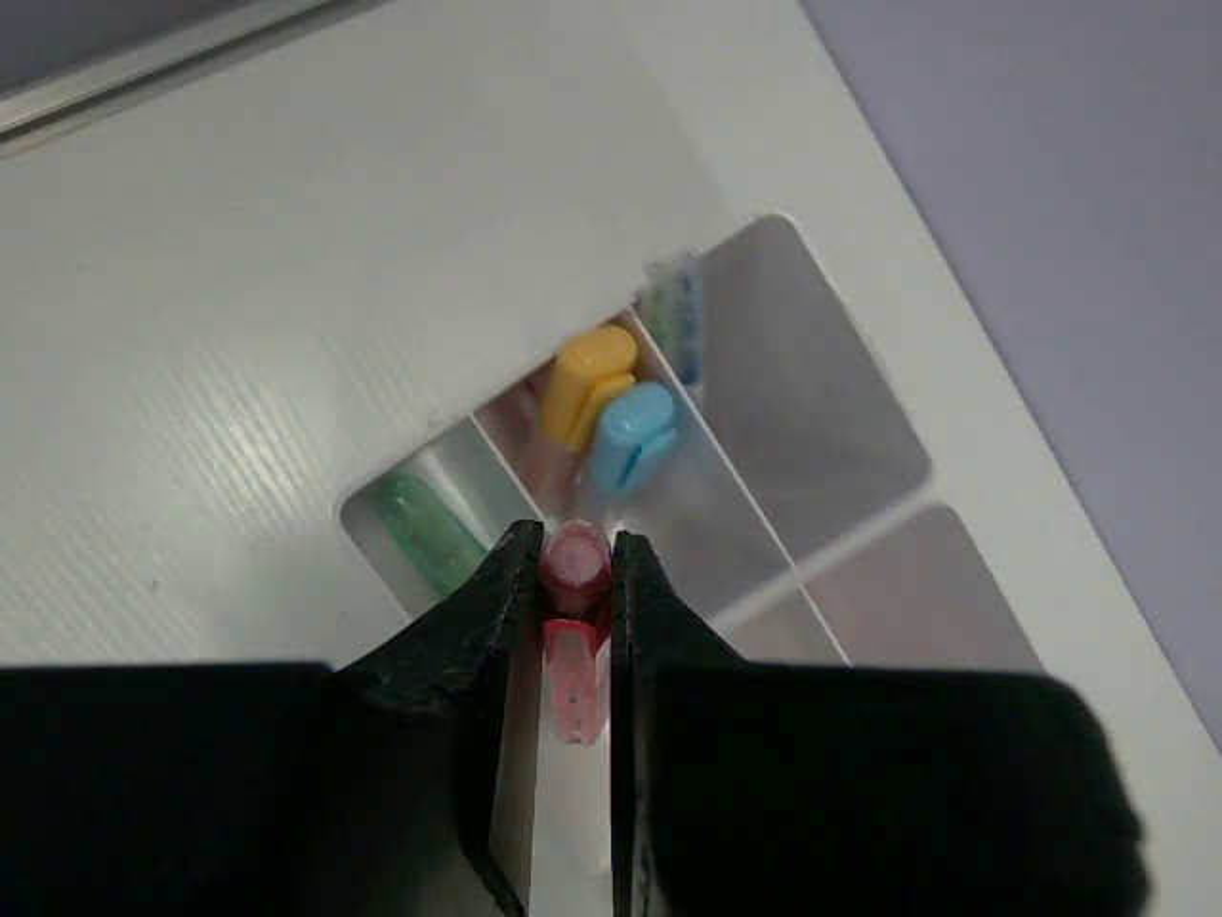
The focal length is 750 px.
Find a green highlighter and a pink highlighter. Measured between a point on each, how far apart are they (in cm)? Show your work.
Green highlighter: pixel (440, 545), depth ≈ 28.2 cm
Pink highlighter: pixel (575, 564), depth ≈ 12.2 cm
Difference across the image ≈ 6.0 cm
Depth difference = 28.2 - 12.2 = 16.0 cm
Straight-line distance = sqrt(difference across the image^2 + depth difference^2) = sqrt(6.0^2 + 16.0^2) = 17.1 cm
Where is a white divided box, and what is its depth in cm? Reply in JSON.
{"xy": [787, 516], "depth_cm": 25.1}
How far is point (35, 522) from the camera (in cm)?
25.0
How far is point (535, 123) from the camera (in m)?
0.33
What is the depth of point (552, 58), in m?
0.33
